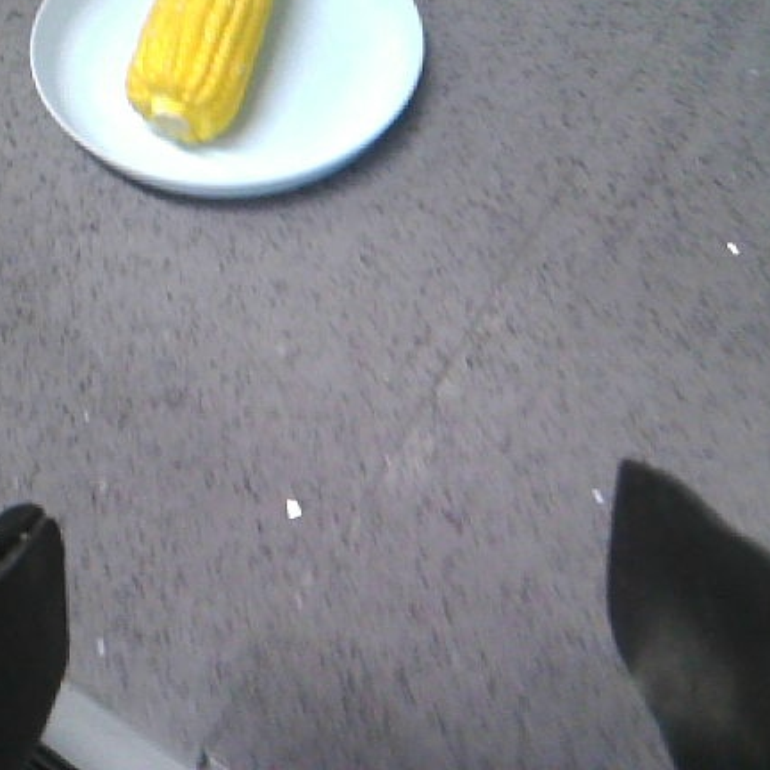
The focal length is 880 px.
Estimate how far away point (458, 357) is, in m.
0.355
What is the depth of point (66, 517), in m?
0.317
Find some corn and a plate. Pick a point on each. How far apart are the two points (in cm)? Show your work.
Corn: pixel (202, 34), depth ≈ 37.9 cm
Plate: pixel (341, 56), depth ≈ 43.6 cm
Offset in the image plane ≈ 6.1 cm
Depth offset = 43.6 − 37.9 = 5.7 cm
Straight-line distance = √(offset in the image plane² + depth offset²) = √(6.1² + 5.7²) = 8.3 cm
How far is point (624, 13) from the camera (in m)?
0.462
